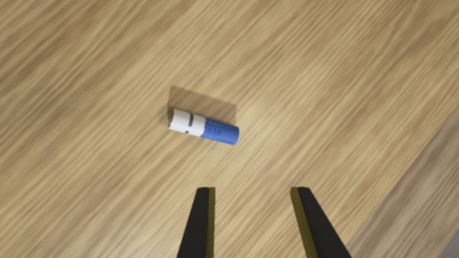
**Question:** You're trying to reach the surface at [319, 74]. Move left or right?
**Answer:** right

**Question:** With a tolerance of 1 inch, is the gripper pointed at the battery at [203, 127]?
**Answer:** no

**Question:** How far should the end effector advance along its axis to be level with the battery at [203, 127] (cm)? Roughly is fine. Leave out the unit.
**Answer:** 9

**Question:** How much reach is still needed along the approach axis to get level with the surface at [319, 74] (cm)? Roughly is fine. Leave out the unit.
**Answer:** 14

